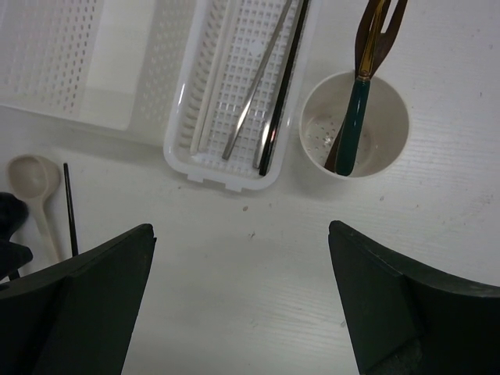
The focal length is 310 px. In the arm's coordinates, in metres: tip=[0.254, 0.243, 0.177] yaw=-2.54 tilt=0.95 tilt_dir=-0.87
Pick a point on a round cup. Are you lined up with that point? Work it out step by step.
Round cup: pixel (386, 124)
Spot straight below the gripper: (268, 220)
Gap right in the image ≈ 0.098 m
Gap up in the image ≈ 0.076 m
Image right, in the arm's axes = (cos(yaw), sin(yaw)) = (cos(-2.54), sin(-2.54)) = (-0.824, -0.566)
Image up, in the arm's axes = (-sin(yaw), cos(yaw)) = (0.566, -0.824)
Move = gap right × image right + gap up × image up = 0.098 × (-0.824, -0.566) + 0.076 × (0.566, -0.824) = (-0.038, -0.118) m
Target = tip + move = (0.254, 0.243) + (-0.038, -0.118) = (0.216, 0.125) m
Distance to move = √((-0.038)² + (-0.118)²) = 0.124 m
Lined up (within 0.02 m)? 0.124 ≥ 0.02, so no
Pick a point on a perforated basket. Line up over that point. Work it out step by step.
Perforated basket: pixel (258, 15)
Spot straight below the gripper: (268, 220)
Gap right in the image ≈ -0.005 m
Gap up in the image ≈ 0.201 m
Image right, in the arm's axes = (cos(yaw), sin(yaw)) = (cos(-2.54), sin(-2.54)) = (-0.824, -0.566)
Image up, in the arm's axes = (-sin(yaw), cos(yaw)) = (0.566, -0.824)
Move = gap right × image right + gap up × image up = -0.005 × (-0.824, -0.566) + 0.201 × (0.566, -0.824) = (0.118, -0.163) m
Target = tip + move = (0.254, 0.243) + (0.118, -0.163) = (0.372, 0.080) m
Distance to move = √(0.118² + (-0.163)²) = 0.201 m
Lined up already (within 0.02 m)? 0.201 ≥ 0.02, so no
